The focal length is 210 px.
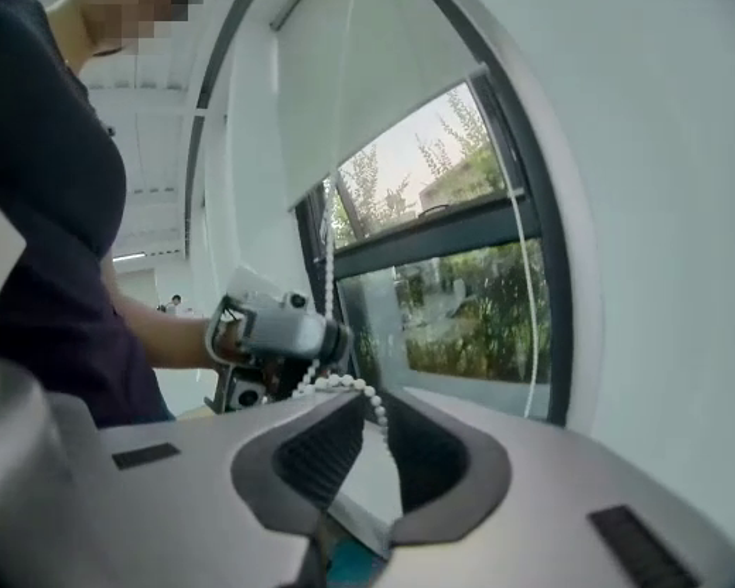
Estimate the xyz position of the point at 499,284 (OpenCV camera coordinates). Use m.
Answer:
(0.390, -0.024, 0.566)

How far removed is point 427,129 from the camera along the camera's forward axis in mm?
555

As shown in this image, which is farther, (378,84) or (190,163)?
(190,163)

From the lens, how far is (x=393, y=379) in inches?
37.83

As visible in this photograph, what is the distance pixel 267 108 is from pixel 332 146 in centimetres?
51.3

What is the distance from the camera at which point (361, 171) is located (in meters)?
0.781

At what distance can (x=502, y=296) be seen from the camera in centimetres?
56.7

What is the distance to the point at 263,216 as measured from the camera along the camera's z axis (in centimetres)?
69.5

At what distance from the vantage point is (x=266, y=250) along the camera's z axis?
2.303 feet

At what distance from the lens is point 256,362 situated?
0.604ft

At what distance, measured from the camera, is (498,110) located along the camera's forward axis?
0.288 m

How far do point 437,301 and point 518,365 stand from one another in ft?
1.108

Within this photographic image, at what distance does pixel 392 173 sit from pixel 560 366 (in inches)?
29.39

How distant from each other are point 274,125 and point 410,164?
0.612m

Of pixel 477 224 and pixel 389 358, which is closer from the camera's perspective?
pixel 477 224

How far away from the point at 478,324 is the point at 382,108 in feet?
2.210

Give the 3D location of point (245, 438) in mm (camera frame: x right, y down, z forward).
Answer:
(-38, 45, 54)

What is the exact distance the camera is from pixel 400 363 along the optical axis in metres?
0.911

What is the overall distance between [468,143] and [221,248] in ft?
5.109

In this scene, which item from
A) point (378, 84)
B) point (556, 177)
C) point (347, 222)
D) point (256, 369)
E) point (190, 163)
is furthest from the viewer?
point (190, 163)

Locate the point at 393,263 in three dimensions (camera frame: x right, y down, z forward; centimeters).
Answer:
(7.1, -8.2, 57.0)

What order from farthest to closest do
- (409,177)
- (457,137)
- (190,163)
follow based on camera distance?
(190,163) > (409,177) > (457,137)

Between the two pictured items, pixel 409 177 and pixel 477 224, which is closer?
pixel 477 224
